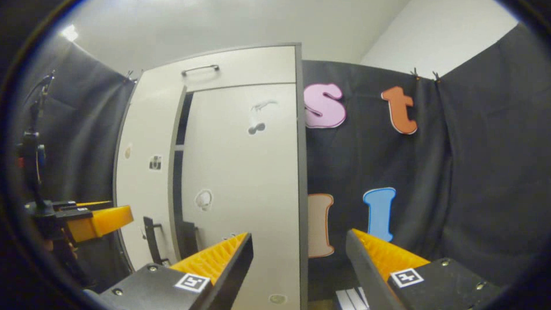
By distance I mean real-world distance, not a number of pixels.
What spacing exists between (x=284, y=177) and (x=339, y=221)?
0.448 m

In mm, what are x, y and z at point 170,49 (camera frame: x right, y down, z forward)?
(-1310, -1424, 1623)

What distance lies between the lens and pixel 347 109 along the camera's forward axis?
725 mm

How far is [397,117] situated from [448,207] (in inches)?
20.66

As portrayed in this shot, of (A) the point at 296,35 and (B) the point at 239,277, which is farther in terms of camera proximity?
(A) the point at 296,35

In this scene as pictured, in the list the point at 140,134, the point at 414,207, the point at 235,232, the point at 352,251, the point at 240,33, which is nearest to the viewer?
the point at 352,251

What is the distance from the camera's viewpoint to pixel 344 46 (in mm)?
1840

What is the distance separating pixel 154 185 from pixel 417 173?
88.6 centimetres

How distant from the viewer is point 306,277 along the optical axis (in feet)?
0.957

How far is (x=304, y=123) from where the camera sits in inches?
14.58

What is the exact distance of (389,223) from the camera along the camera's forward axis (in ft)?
1.975

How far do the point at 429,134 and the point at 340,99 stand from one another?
0.444m

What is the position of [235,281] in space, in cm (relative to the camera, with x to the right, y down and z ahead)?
(-2.8, 9.1, 9.1)

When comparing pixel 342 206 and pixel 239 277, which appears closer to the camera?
pixel 239 277

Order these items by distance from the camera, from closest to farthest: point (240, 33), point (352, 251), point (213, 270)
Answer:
point (213, 270), point (352, 251), point (240, 33)

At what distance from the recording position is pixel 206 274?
0.262ft

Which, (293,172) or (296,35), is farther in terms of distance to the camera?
(296,35)

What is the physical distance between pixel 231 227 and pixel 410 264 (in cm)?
31.7

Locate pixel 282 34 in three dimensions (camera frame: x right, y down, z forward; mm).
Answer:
(38, -1522, 1656)

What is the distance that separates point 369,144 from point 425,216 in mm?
435

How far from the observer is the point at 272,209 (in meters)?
0.327

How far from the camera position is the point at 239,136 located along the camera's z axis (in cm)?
37.1

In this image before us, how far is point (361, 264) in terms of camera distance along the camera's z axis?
0.304 ft
